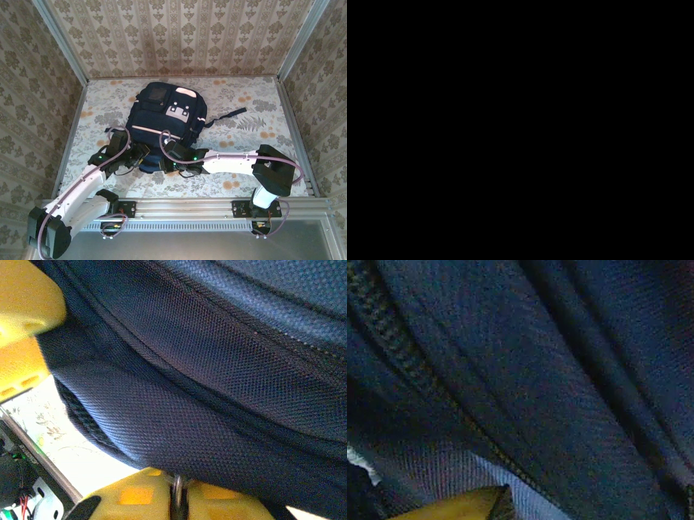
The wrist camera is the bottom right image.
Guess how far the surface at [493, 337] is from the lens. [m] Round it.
About 0.07 m.

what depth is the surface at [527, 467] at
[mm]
About 86 mm.

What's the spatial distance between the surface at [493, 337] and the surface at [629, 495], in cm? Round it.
About 4 cm.

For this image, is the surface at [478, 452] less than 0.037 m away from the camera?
No.

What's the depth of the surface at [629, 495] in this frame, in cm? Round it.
About 9 cm.

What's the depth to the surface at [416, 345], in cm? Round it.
About 7 cm.

